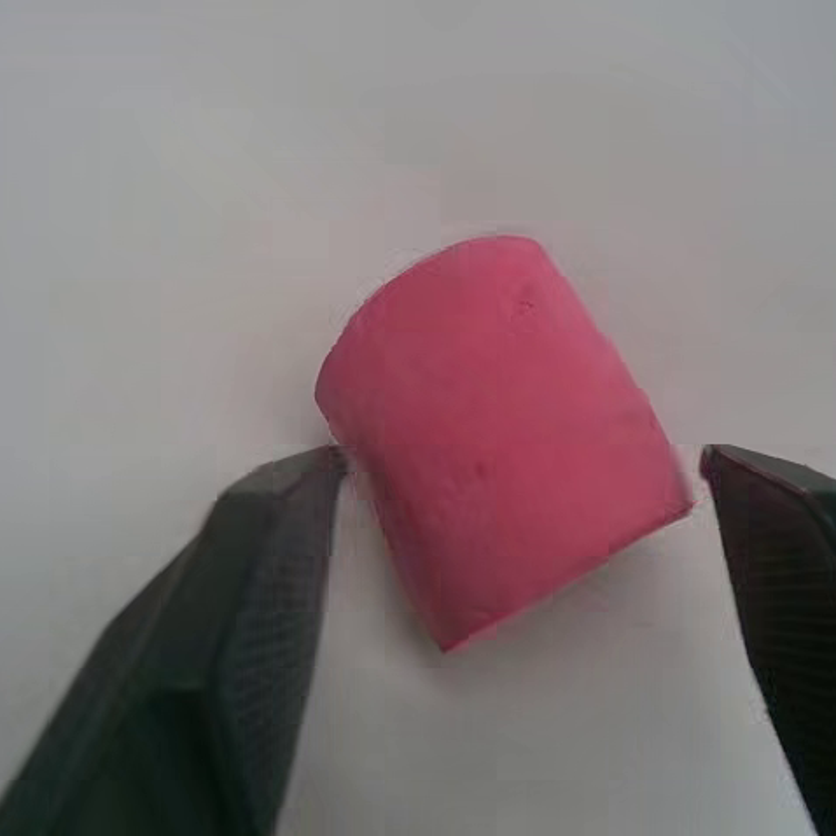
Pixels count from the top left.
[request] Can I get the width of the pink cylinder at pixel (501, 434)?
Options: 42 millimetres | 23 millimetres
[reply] 42 millimetres
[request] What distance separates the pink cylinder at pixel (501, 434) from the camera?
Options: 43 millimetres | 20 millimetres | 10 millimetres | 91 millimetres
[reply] 91 millimetres
